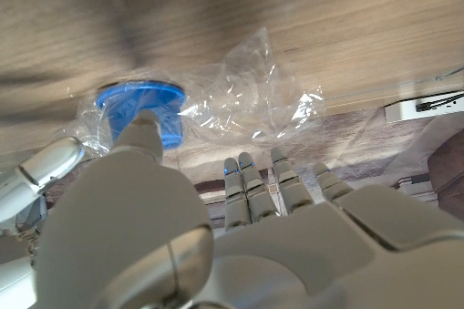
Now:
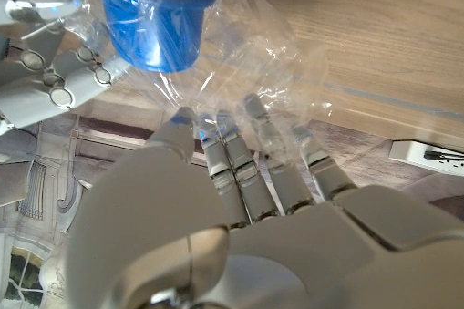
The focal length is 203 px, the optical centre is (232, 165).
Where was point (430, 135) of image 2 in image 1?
[414, 93]
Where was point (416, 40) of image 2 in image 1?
[353, 70]
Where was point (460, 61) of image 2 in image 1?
[393, 65]
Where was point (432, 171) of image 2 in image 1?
[432, 117]
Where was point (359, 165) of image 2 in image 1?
[363, 141]
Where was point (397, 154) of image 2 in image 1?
[393, 117]
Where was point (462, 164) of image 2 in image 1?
[454, 102]
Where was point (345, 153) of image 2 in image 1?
[347, 136]
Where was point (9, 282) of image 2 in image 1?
out of view
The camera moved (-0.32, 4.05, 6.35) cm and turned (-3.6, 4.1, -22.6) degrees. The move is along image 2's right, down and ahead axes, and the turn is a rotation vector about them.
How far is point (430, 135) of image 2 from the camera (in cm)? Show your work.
In image 1: (414, 93)
Lens distortion: small, but non-square pixels can throw off triangulation
Depth by eye ~ 41.4 cm
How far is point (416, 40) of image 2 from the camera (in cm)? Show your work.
In image 1: (353, 70)
Lens distortion: small, but non-square pixels can throw off triangulation
Depth by eye ~ 17.0 cm
